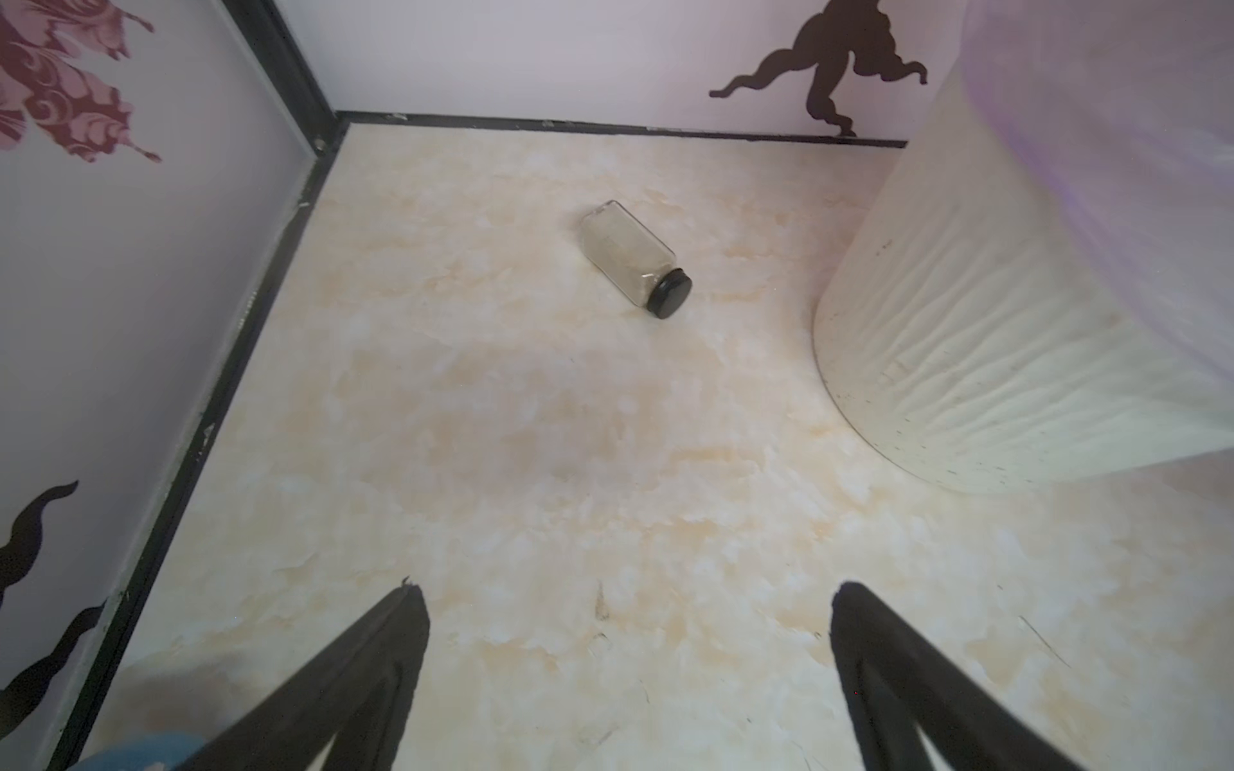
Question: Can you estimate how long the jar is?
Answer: 0.114 metres

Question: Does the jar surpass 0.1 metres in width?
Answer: no

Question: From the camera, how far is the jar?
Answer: 0.360 metres

